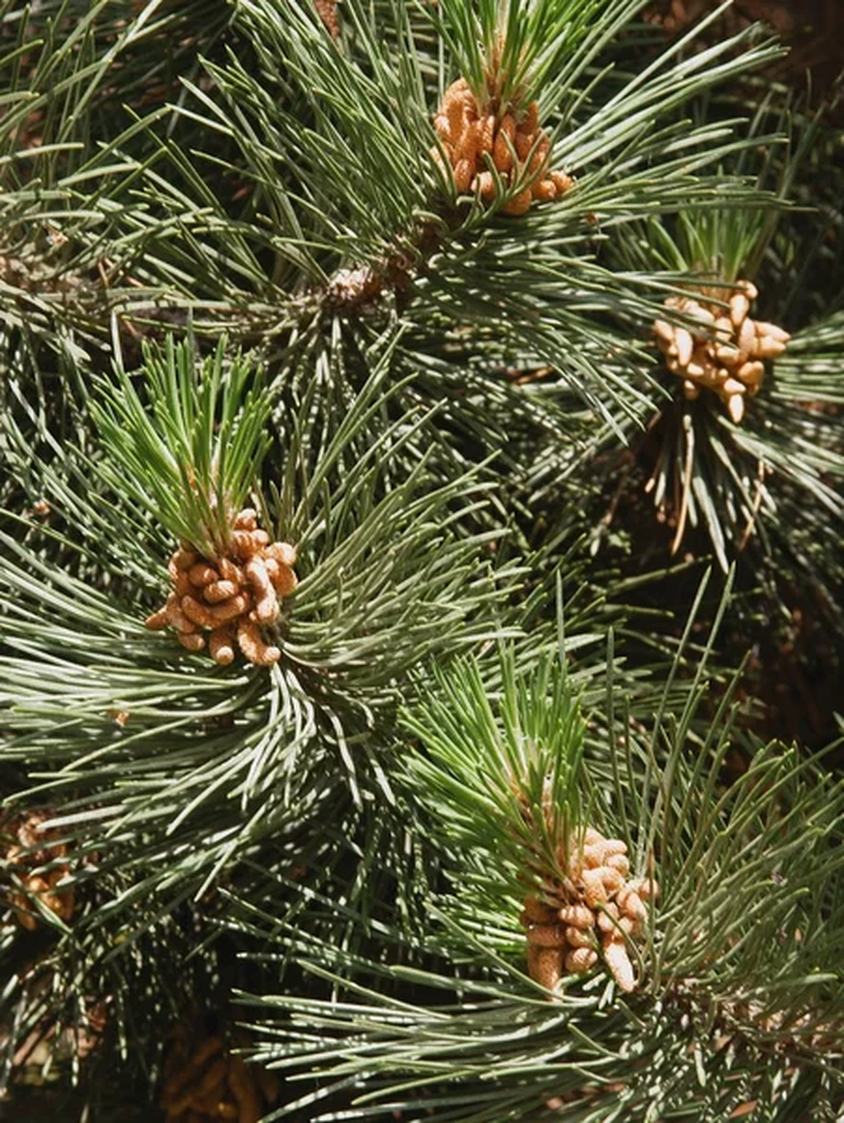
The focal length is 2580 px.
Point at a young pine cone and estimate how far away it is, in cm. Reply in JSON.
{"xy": [588, 914], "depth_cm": 74.9}
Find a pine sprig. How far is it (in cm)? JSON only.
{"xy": [188, 440], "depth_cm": 74.5}
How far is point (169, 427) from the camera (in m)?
0.74
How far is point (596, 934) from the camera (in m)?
0.76
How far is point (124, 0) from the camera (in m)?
0.95
